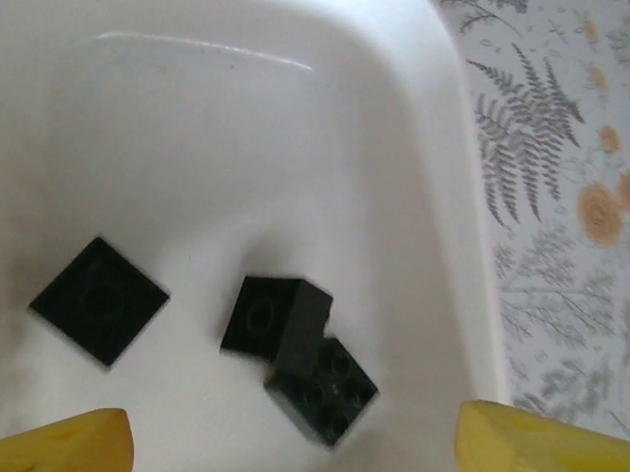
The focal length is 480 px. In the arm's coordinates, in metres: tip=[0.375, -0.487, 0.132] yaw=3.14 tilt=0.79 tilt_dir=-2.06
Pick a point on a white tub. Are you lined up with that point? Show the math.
White tub: at (441, 143)
Spot straight below the gripper: (183, 399)
Offset right in the image ≈ 0.085 m
Offset up in the image ≈ 0.095 m
Image right, in the arm's axes = (cos(yaw), sin(yaw)) = (cos(3.14), sin(3.14)) = (-1.000, 0.002)
Image up, in the arm's axes = (-sin(yaw), cos(yaw)) = (-0.002, -1.000)
Move = offset right × image right + offset up × image up = 0.085 × (-1.000, 0.002) + 0.095 × (-0.002, -1.000) = (-0.085, -0.095) m
New position = tip + move = (0.375, -0.487) + (-0.085, -0.095) = (0.290, -0.582) m
Distance to move = √((-0.085)² + (-0.095)²) = 0.127 m
Lined up (within 0.02 m)? 0.127 ≥ 0.02, so no
